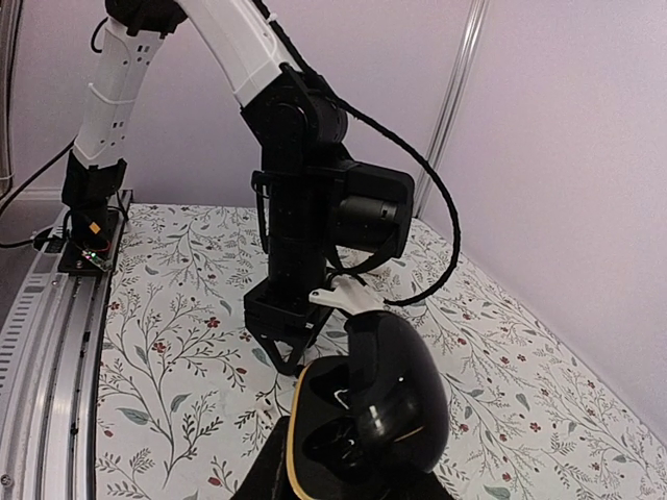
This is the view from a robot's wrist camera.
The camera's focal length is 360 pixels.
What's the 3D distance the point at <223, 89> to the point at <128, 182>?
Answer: About 28.0 cm.
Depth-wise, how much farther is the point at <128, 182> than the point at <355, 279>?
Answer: About 33.3 cm.
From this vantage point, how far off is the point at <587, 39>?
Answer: About 49.4 cm.
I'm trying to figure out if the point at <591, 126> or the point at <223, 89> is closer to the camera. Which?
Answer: The point at <591, 126>.
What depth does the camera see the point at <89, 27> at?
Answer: About 46.4 cm.
